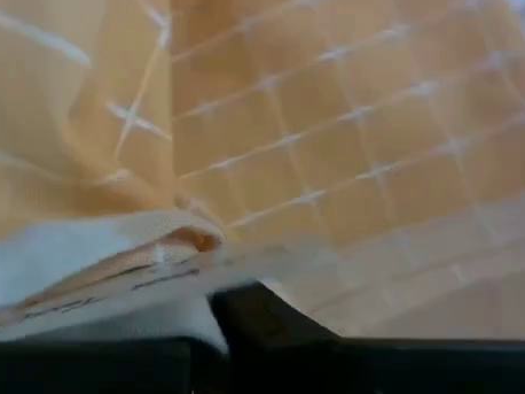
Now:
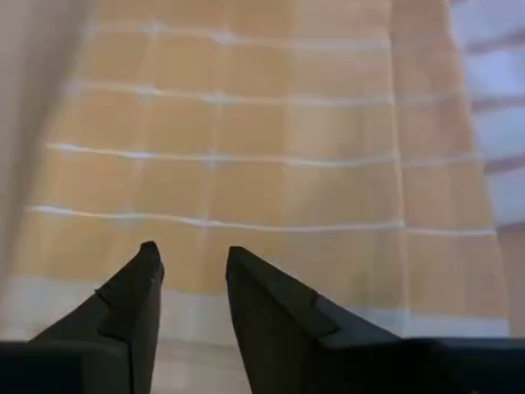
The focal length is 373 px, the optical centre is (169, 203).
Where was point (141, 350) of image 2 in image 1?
on the gripper
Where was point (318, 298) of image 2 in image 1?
on the gripper
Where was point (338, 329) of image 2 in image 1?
on the gripper
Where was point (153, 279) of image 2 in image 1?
on the gripper
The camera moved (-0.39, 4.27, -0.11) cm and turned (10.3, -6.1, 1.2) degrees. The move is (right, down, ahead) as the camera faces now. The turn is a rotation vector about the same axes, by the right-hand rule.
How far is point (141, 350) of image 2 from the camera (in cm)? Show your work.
Same point in image 1: it moves with the camera, so can't triangulate
Estimated depth: about 6.9 cm
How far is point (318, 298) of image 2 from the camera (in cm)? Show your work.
Same point in image 1: it moves with the camera, so can't triangulate
Estimated depth: about 7.4 cm
